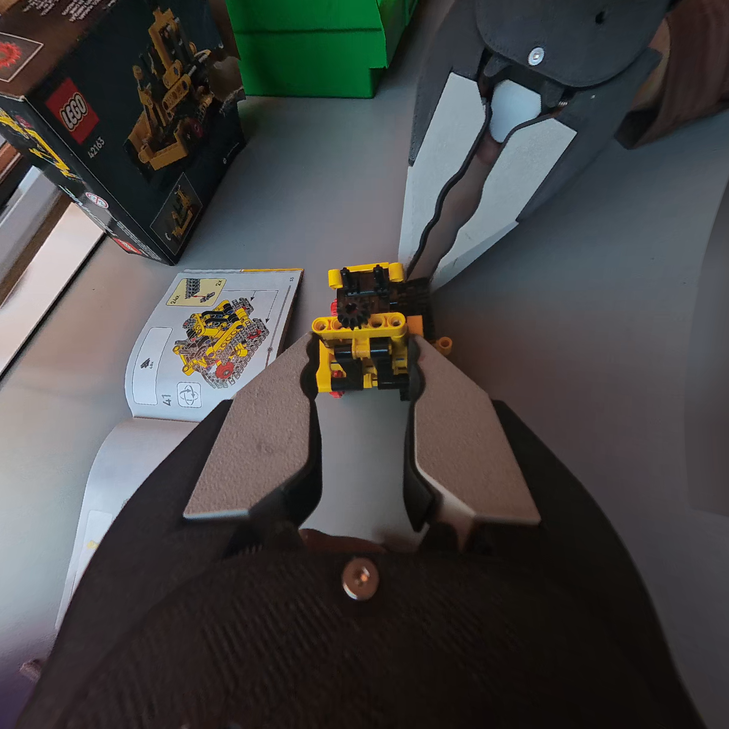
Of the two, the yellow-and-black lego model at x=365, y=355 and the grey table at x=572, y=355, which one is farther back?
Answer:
The grey table, it's more distant.
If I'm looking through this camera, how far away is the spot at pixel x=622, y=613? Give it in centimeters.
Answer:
Around 4.9 cm.
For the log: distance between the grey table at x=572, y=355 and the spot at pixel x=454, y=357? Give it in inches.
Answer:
~2.7 in
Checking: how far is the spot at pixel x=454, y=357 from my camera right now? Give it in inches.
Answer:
The camera is 7.5 in from the spot at pixel x=454, y=357.
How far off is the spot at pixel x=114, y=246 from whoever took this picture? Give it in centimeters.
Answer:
Depth: 26.6 cm.
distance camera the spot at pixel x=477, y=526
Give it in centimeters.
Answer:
6.2 cm from the camera.
